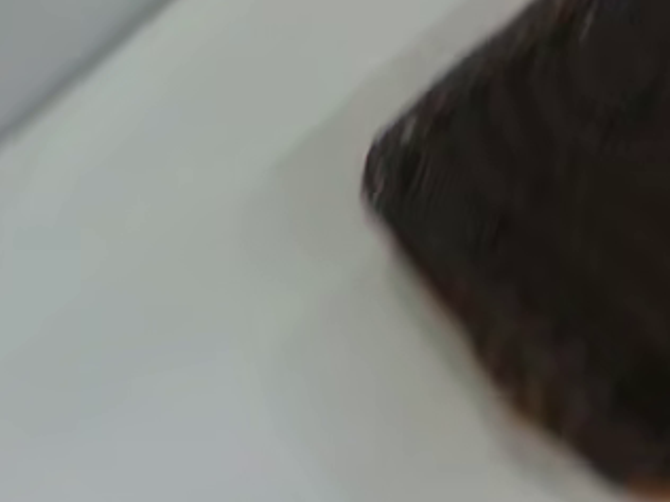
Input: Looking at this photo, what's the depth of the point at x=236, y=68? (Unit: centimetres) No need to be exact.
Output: About 77 cm
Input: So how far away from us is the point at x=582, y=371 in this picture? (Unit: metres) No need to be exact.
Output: About 0.61 m
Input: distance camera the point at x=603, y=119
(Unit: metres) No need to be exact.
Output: About 0.68 m
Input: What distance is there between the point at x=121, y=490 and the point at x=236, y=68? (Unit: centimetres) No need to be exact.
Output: About 26 cm
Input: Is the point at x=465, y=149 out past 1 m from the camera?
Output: Nope
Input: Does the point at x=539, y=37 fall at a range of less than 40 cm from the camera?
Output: Nope
